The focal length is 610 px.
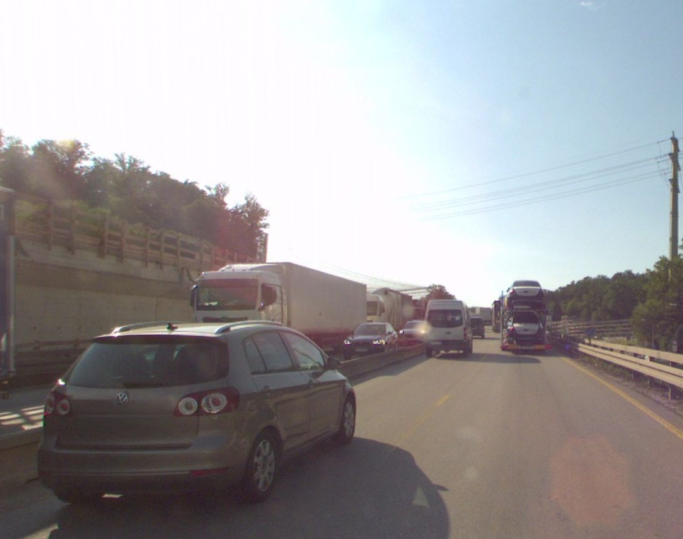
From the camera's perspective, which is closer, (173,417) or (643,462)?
(173,417)

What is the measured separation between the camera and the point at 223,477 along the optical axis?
5009mm

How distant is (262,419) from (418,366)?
658 inches

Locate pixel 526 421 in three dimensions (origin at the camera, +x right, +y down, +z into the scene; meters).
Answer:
(2.83, 2.30, 8.85)

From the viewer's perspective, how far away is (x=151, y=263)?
29815mm

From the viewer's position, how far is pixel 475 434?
803 centimetres

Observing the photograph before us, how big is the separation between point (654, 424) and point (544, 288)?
21.6 metres

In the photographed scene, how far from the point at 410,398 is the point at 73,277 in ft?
55.6

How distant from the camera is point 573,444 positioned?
681cm

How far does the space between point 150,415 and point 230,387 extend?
0.77 m

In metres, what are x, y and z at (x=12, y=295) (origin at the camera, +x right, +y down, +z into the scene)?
(-5.40, 0.53, 12.81)

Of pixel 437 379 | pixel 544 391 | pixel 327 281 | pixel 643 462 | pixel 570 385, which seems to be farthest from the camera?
pixel 327 281

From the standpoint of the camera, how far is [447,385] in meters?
14.7

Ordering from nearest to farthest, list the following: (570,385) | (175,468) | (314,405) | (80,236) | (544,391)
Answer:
(175,468), (314,405), (544,391), (570,385), (80,236)

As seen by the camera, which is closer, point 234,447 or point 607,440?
point 234,447

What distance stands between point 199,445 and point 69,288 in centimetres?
2348

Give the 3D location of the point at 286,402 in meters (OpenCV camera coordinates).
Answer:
(-0.45, 1.28, 6.21)

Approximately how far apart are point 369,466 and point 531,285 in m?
24.4

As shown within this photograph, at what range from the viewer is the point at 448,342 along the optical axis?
26.4 meters

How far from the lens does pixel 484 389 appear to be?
13.5 m

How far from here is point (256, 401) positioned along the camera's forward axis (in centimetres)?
563

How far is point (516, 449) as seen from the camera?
693 centimetres
